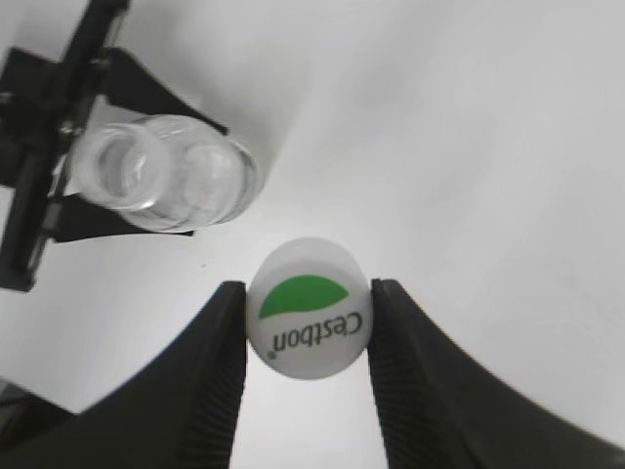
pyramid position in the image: not in frame
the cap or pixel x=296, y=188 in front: cap
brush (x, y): brush not visible
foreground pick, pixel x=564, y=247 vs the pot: not in view
